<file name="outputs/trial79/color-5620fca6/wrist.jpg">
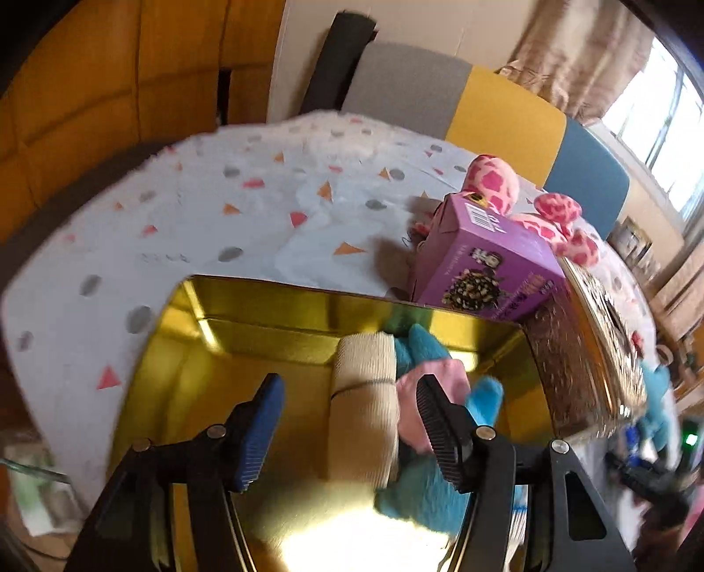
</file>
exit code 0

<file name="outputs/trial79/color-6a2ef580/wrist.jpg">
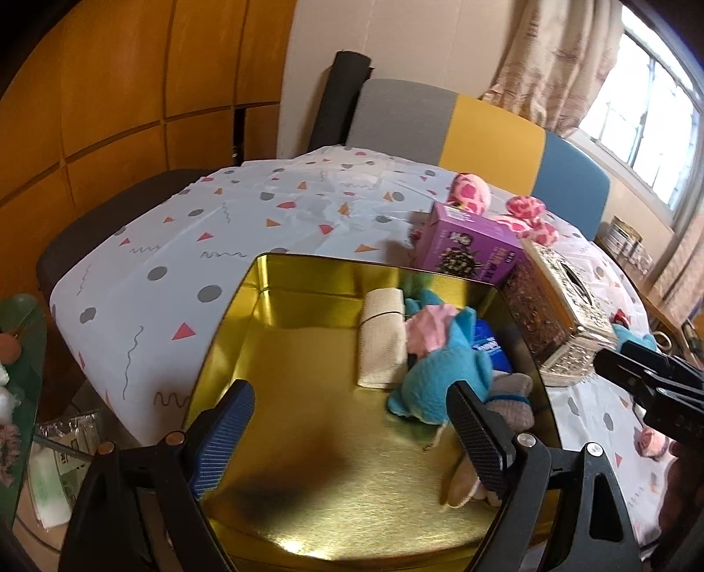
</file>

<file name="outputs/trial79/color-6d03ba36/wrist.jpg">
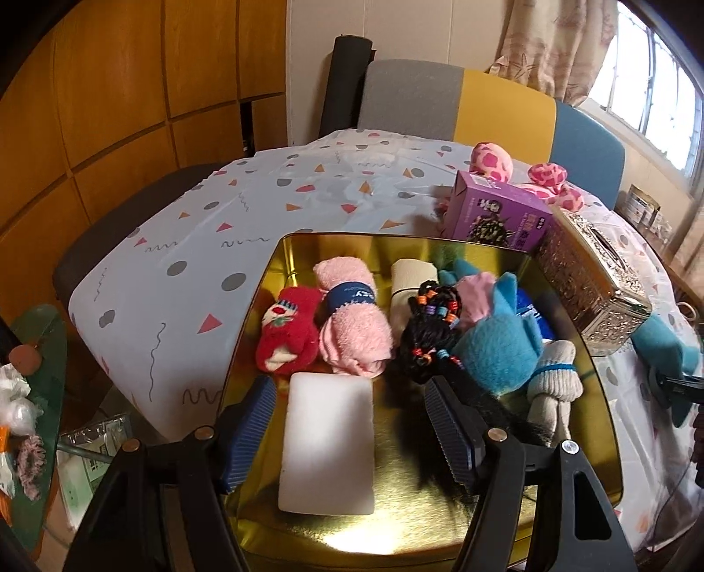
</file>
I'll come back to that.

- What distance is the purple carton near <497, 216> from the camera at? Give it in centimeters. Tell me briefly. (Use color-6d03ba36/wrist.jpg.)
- Depth: 25.8cm.
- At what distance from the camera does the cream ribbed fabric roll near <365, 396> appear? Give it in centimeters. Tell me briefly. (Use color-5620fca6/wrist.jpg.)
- That's 15.7cm.
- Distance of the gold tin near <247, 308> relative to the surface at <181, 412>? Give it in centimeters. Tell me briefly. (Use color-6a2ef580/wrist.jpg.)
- Looks like 11.8cm.
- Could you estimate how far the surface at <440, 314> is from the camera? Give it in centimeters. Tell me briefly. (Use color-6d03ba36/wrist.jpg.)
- 19.1cm.
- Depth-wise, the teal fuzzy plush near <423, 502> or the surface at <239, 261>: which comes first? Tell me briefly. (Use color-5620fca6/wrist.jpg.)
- That's the teal fuzzy plush near <423, 502>.
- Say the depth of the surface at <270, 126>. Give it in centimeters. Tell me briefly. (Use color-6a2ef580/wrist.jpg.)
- The camera is 113.1cm from the surface at <270, 126>.
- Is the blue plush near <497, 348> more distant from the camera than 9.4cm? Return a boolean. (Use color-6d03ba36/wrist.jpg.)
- true
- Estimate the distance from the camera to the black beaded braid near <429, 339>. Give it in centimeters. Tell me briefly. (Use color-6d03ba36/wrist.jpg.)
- I'd say 17.8cm.
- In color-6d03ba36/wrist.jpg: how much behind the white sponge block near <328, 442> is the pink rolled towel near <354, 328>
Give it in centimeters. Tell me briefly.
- 4.2cm farther.
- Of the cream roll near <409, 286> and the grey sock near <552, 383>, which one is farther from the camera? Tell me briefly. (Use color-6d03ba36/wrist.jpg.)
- I think the cream roll.
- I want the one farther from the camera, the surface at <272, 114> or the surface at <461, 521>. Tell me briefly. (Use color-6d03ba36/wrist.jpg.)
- The surface at <272, 114> is farther.
